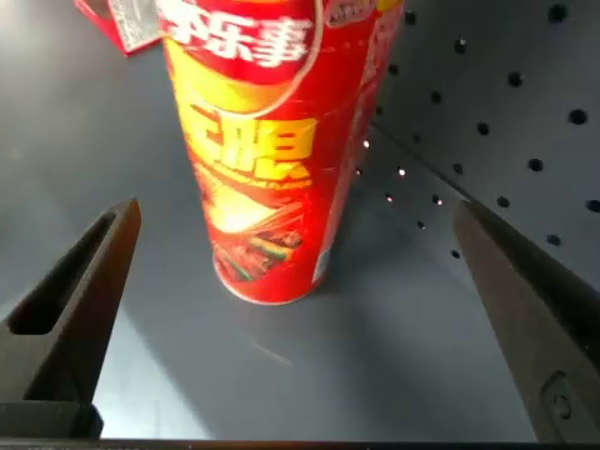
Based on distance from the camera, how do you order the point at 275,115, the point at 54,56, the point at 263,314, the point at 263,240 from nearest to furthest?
the point at 275,115, the point at 263,240, the point at 263,314, the point at 54,56

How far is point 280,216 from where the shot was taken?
0.515 ft

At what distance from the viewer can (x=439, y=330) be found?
0.809ft

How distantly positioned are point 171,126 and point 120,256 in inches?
8.91

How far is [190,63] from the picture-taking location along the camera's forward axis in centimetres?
10.7

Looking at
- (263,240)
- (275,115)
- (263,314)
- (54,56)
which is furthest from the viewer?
(54,56)

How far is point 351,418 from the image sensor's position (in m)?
0.214

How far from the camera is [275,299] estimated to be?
223 mm

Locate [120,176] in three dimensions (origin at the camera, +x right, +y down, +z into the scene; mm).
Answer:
(-125, -34, 277)

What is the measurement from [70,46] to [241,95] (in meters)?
0.332

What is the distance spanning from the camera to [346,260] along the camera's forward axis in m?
0.264

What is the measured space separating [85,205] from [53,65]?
0.528 ft

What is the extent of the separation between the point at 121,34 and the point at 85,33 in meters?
0.076

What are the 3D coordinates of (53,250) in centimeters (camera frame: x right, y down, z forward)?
(-15.3, 1.6, 24.2)

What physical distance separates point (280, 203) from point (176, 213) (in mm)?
137

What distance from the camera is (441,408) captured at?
222mm

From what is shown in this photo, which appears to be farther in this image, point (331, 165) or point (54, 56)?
point (54, 56)

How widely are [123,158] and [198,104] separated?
7.65 inches

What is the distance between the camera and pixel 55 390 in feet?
0.228

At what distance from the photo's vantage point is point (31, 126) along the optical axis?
295 millimetres

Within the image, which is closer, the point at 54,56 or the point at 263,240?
the point at 263,240

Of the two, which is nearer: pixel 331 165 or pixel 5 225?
pixel 331 165

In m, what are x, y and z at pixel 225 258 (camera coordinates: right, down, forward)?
(-0.037, 0.016, 0.199)
